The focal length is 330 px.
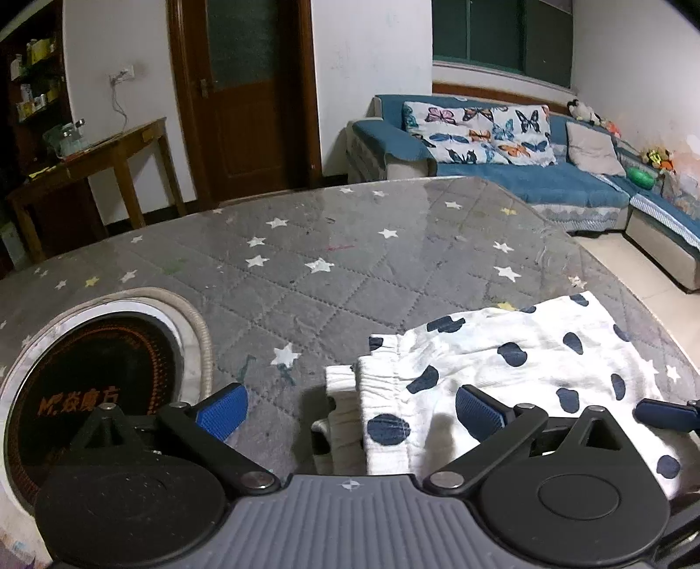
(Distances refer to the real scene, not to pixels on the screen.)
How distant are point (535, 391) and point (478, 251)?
21.6cm

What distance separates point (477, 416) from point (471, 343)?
0.268 feet

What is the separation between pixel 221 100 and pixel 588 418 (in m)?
2.41

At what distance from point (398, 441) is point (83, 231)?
2735 mm

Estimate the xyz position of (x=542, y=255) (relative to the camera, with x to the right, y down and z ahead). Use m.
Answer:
(0.228, -0.063, 0.340)

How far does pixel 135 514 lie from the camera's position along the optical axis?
0.04 meters

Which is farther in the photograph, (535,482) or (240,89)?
(240,89)

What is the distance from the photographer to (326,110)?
178.3cm

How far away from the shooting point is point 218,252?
364mm

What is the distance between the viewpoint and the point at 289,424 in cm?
19.8

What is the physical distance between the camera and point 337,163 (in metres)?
2.04

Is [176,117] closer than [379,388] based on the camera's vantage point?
No

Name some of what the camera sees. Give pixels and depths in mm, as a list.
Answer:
- round black hotplate (94, 394): 213 mm
- blue sofa (547, 180): 1569 mm
- wooden side table (101, 153): 974 mm

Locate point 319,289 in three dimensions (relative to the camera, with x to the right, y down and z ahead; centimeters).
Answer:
(-3.0, -1.7, 30.2)

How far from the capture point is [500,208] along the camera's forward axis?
43.9 centimetres

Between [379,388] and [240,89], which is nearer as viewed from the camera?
[379,388]

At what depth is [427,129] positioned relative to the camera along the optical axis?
1691 millimetres

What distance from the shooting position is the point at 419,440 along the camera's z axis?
0.14 metres
